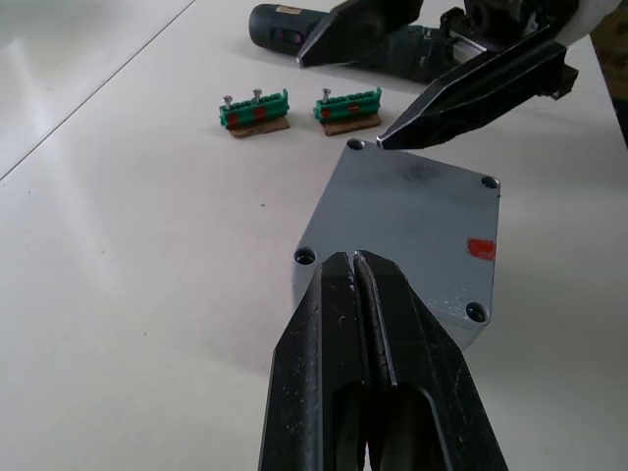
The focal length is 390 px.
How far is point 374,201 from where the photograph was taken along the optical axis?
16.0 cm

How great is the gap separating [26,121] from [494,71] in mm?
297

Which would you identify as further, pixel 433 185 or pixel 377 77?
pixel 377 77

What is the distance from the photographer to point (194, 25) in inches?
13.87

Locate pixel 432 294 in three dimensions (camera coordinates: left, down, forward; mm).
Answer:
(-42, 21, 137)

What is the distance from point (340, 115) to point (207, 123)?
0.311 ft

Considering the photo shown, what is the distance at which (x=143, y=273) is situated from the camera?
198mm

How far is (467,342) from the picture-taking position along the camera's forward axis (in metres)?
0.139

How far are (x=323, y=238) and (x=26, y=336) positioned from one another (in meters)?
0.147

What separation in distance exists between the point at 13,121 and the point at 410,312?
1.037 ft

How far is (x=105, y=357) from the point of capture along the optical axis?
0.172 m

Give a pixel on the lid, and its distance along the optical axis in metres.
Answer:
(407, 231), 0.153 metres

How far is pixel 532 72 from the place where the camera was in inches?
5.73

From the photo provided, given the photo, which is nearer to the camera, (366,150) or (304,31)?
(366,150)

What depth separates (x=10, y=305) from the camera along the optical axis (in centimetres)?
18.4

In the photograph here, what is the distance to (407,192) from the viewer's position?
16.4 cm

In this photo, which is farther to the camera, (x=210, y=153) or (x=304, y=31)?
(x=304, y=31)

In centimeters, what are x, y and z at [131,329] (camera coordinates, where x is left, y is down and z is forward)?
(8.6, 4.5, 18.1)
